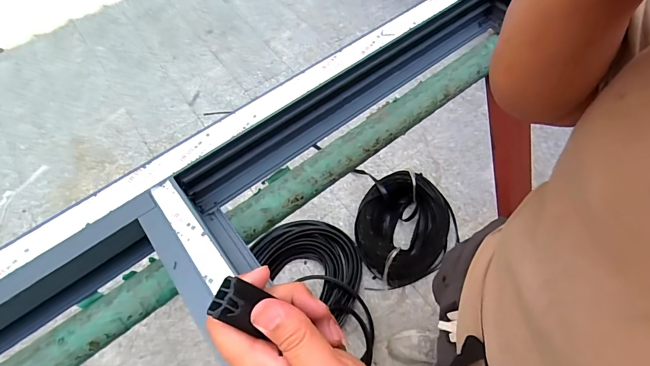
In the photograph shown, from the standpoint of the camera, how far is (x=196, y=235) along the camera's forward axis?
36.4cm

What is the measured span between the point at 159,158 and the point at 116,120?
1899mm

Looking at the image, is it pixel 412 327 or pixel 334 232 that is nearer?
pixel 412 327

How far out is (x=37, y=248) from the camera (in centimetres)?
37.3

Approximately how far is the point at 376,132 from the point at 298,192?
0.142 metres

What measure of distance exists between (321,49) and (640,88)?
6.914 feet

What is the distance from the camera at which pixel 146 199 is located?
390mm

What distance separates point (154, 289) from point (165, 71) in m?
2.040

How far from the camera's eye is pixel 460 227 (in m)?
1.547

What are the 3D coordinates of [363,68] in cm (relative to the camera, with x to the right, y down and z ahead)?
(5.4, -15.8, 49.1)

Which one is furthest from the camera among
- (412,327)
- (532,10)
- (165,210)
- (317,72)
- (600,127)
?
(412,327)

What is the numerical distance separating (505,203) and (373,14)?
196.8 cm

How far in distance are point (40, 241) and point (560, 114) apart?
20.85 inches

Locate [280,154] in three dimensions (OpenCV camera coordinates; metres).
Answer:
(-0.061, -0.040, 0.497)

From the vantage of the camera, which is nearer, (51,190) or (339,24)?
(51,190)

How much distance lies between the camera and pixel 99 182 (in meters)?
1.820

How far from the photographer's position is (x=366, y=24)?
7.865 ft

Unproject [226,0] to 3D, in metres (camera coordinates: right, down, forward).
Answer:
(-0.678, -1.258, 2.458)

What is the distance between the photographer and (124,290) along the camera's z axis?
42.0 cm

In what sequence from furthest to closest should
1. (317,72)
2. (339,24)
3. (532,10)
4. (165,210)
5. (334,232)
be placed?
(339,24) → (334,232) → (317,72) → (165,210) → (532,10)

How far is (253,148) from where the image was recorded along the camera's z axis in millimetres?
462

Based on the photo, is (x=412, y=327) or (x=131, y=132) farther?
(x=131, y=132)

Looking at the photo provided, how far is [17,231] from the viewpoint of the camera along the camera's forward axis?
1753mm
